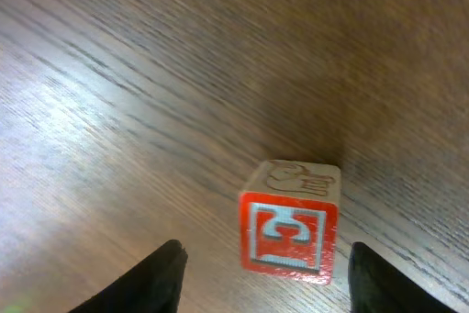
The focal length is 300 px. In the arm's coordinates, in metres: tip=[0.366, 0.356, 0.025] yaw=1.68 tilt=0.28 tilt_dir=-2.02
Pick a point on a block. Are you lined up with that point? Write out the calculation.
Block: at (290, 194)
Where the gripper would land: (265, 252)
Error right in the picture ≈ 0.007 m
Error up in the picture ≈ 0.020 m
Picture right, in the arm's axes = (cos(yaw), sin(yaw)) = (cos(1.68), sin(1.68)) = (-0.109, 0.994)
Picture up, in the arm's axes = (-sin(yaw), cos(yaw)) = (-0.994, -0.109)
Move = error right * picture right + error up * picture up = 0.007 * (-0.109, 0.994) + 0.020 * (-0.994, -0.109) = (-0.021, 0.005) m
Goal = tip + move = (0.366, 0.356) + (-0.021, 0.005) = (0.345, 0.361) m
Distance to move = sqrt((-0.021)^2 + 0.005^2) = 0.022 m
Lined up (within 0.02 m)? 0.022 >= 0.02, so no
